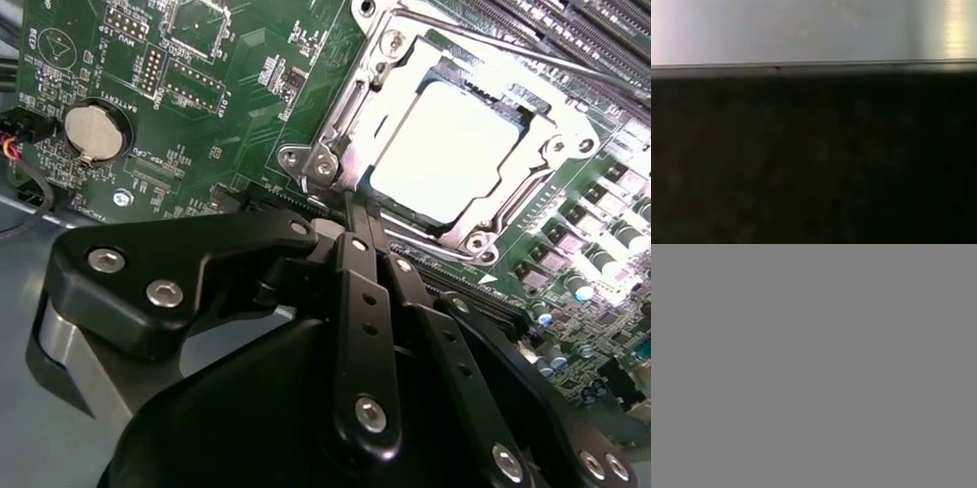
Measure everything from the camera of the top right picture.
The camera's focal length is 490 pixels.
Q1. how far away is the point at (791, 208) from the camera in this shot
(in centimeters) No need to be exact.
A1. 13

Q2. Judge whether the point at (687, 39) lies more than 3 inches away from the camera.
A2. Yes.

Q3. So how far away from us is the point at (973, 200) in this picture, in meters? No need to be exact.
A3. 0.14

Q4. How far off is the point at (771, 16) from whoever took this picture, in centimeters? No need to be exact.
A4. 19

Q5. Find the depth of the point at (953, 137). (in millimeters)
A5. 140

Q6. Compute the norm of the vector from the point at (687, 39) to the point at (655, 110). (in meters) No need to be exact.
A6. 0.06

